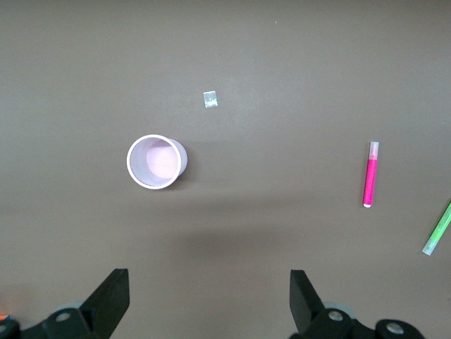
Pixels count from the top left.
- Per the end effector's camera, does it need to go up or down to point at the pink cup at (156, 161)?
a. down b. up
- b. up
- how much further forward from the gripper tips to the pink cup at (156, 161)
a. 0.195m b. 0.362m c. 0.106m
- b. 0.362m
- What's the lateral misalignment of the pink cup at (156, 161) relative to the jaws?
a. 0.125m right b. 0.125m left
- b. 0.125m left
